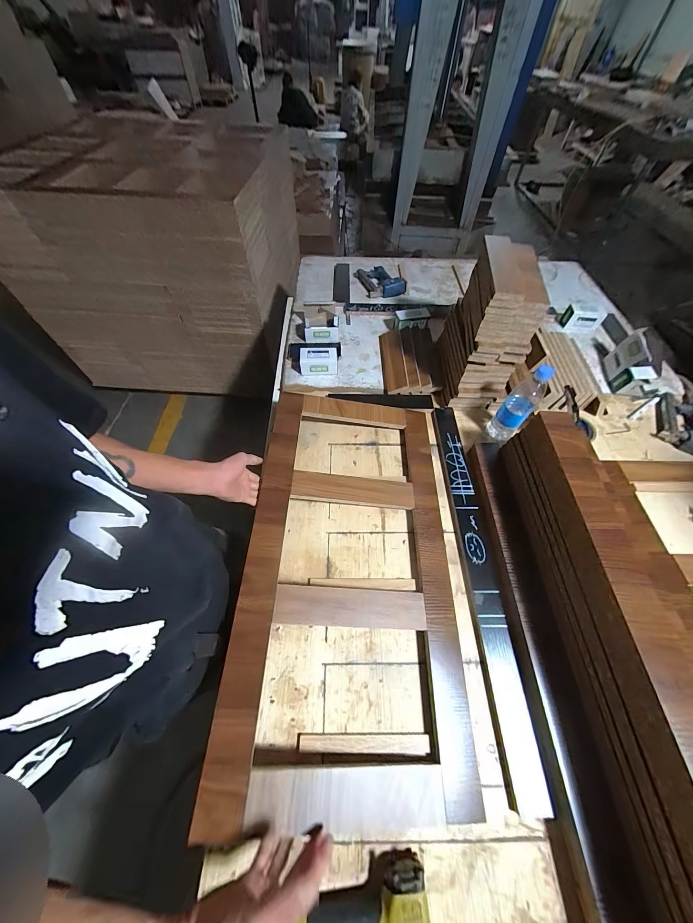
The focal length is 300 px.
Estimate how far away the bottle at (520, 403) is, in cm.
71.3
